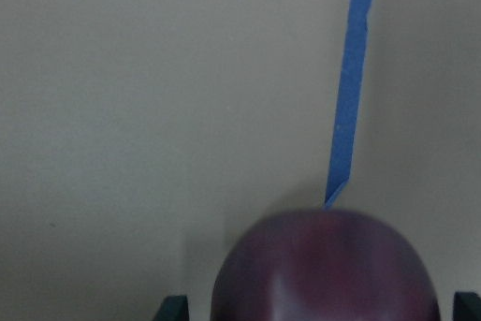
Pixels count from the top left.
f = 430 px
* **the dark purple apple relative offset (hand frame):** 0.000 metres to the right, 0.009 metres up, 0.008 metres back
